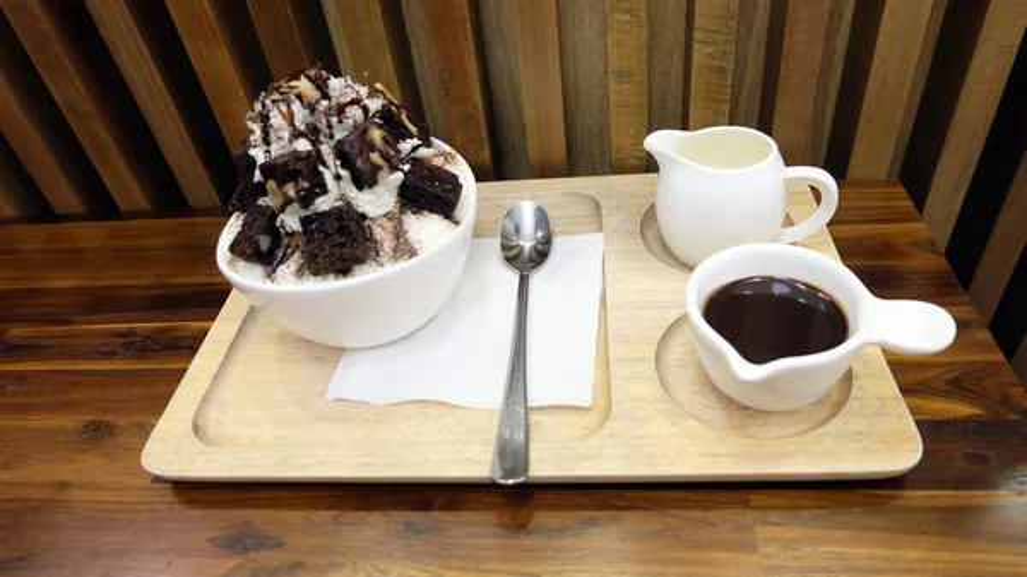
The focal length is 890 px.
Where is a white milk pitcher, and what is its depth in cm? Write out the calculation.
Position in the image: (730, 190)
Edges: (656, 182), (837, 204)
Apparent span = sqrt((837 - 656)**2 + (204 - 182)**2) = 182 px
Physical span ~ 10.2 cm
Distance = focal length * physical span / apparent span = 890 * 10.2 / 182 = 49.9 cm
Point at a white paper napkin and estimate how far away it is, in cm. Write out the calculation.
Position in the image: (486, 336)
Edges: (329, 398), (599, 295)
Apparent span = sqrt((599 - 329)**2 + (398 - 295)**2) = 289 px
Physical span ~ 16.3 cm
Distance = focal length * physical span / apparent span = 890 * 16.3 / 289 = 50.2 cm
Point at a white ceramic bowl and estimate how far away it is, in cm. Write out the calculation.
Position in the image: (370, 291)
Edges: (274, 319), (466, 257)
Apparent span = sqrt((466 - 274)**2 + (319 - 257)**2) = 202 px
Physical span ~ 10.8 cm
Distance = focal length * physical span / apparent span = 890 * 10.8 / 202 = 47.6 cm
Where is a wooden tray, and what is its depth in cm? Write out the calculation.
Position in the image: (594, 442)
Edges: (170, 408), (889, 374)
Apparent span = sqrt((889 - 170)**2 + (408 - 374)**2) = 720 px
Physical span ~ 37.3 cm
Distance = focal length * physical span / apparent span = 890 * 37.3 / 720 = 46.1 cm
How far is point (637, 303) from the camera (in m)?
0.512
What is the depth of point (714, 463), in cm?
42.4
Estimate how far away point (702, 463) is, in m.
0.425
